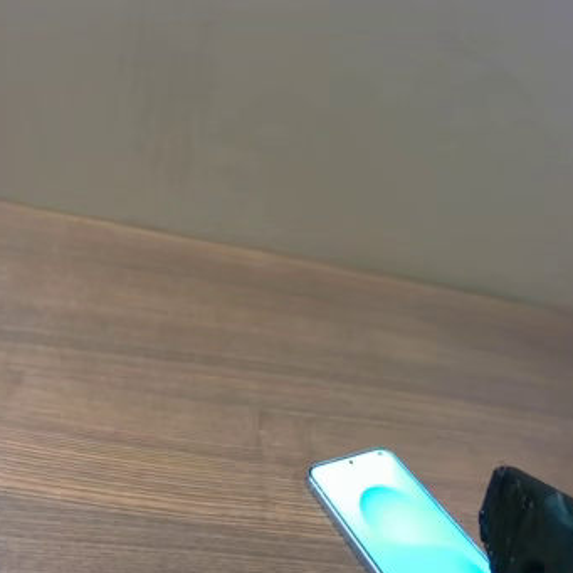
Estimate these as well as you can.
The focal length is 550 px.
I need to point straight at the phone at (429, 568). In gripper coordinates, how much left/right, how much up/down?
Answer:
4.4 inches to the right, then 7.3 inches down
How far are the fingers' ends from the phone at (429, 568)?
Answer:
9.9 inches
